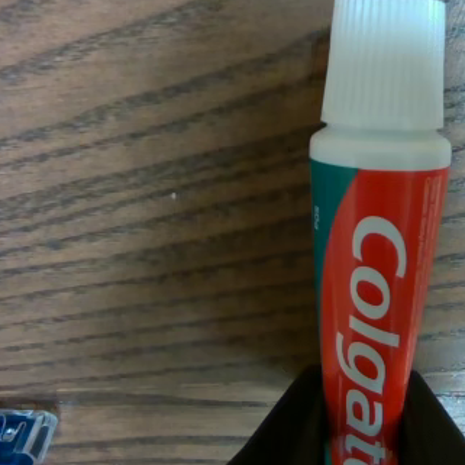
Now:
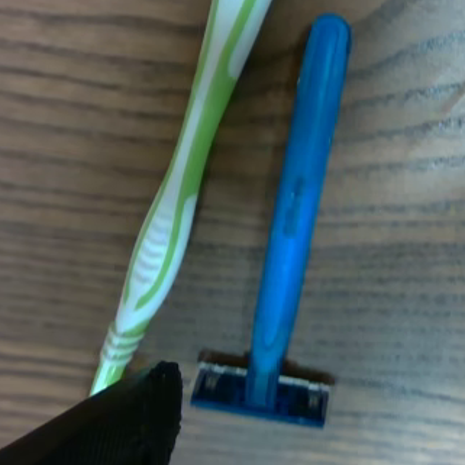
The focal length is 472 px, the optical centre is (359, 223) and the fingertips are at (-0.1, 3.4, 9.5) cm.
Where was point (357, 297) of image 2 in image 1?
[33, 274]
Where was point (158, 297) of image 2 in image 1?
out of view
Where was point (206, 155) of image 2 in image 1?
out of view
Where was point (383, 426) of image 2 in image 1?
[141, 458]
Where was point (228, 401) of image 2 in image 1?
out of view
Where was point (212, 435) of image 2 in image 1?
out of view
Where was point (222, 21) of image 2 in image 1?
out of view
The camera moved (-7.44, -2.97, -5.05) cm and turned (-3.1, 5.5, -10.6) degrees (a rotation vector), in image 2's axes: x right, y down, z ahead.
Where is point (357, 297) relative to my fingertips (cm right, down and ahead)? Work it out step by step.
Same point in image 1: (33, 274)
Lens distortion: small
Corrected for the turn = (33, 274) rotated by (3.1, -5.5, 10.6) degrees = (-40, 182)
Shift in x = -40 - 357 = -397 px
Pixels from centre = -40 - 359 = -399 px
Depth = (focal length * move right - pixels from centre * move ahead) / shift = (472 * (-7.44) - (-399) * (-5.05)) / (-397) = (-3511.68 - 2014.95) / (-397) = -5526.63 / (-397) = 13.9 cm
Right of the camera = (x - centre x) * depth / focal length = (357 - 359) * 13.9 / 472 = -0.1 cm
Down from the camera = (y - centre y) * depth / focal length = (297 - 223) * 13.9 / 472 = 2.2 cm
From the fingertips = (right, down, depth) - fingertips = (-0.1, 2.2, 13.9) - (-0.1, 3.4, 9.5) = (0.0, -1.2, 4.4) cm
Between the fingers? no
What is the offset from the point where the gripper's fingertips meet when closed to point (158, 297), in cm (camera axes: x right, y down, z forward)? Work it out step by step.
Same point in image 1: out of view, so can't triangulate
Depth ~ 12.6 cm
Right of the camera = (x - centre x) * depth / focal length = (158 - 359) * 12.6 / 472 = -5.4 cm
Down from the camera = (y - centre y) * depth / focal length = (297 - 223) * 12.6 / 472 = 2.0 cm
From the fingertips = (right, down, depth) - fingertips = (-5.4, 2.0, 12.6) - (-0.1, 3.4, 9.5) = (-5.3, -1.4, 3.1) cm
Between the fingers? no
